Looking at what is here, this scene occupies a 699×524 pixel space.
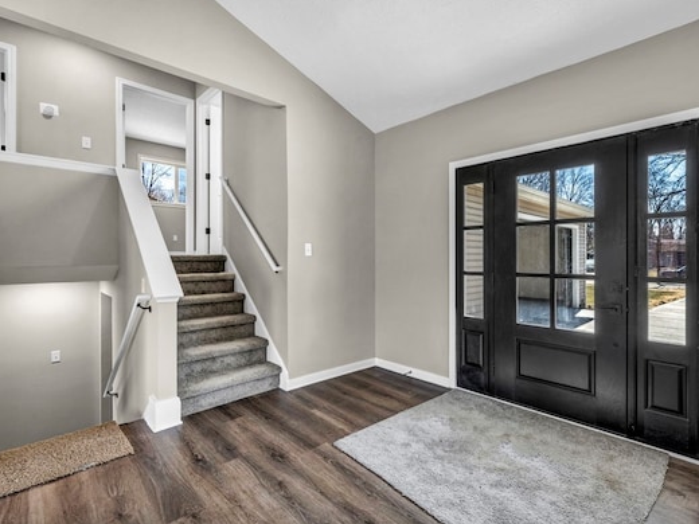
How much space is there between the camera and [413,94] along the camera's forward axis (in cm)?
341

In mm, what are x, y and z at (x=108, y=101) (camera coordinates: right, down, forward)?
(-2895, -1926, 4545)

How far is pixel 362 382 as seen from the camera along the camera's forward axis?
367cm

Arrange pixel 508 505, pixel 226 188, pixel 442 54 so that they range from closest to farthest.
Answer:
pixel 508 505, pixel 442 54, pixel 226 188

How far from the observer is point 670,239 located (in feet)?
7.64

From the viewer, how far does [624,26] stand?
2.34 meters

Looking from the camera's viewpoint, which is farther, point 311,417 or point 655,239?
point 311,417

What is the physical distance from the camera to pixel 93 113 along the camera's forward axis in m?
4.43

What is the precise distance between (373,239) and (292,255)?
1050 mm

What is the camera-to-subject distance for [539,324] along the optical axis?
9.61 ft

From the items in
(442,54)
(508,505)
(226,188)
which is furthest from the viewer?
(226,188)

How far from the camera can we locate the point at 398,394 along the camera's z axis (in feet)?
11.0

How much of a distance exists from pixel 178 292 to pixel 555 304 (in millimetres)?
2739

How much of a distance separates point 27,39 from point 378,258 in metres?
4.39

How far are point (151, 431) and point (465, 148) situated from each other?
329 centimetres

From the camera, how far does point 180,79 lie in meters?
5.12

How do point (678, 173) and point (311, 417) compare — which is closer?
point (678, 173)

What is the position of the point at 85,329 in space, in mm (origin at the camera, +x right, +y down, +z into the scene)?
(-3303, 846, 4784)

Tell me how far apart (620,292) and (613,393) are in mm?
665

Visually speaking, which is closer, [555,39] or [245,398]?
[555,39]

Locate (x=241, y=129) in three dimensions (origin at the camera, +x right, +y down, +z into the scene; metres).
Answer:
(-1.18, -1.44, 4.16)

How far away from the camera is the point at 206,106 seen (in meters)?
5.16

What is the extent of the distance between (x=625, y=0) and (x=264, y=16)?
239cm
